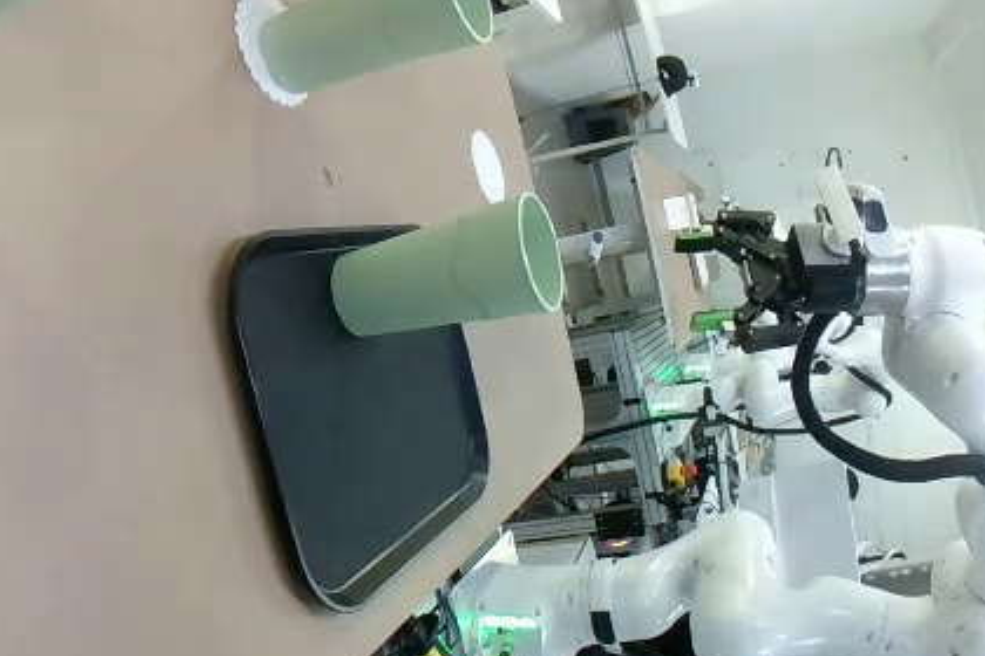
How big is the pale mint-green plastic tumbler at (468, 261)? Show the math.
Physical size ~ 17.0 cm
Edges: (331, 281), (556, 249)
Size in the image = sqrt((556 - 331)**2 + (281 - 249)**2) = 227 px
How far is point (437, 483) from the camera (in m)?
0.742
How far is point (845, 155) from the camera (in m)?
4.779
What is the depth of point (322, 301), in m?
0.612
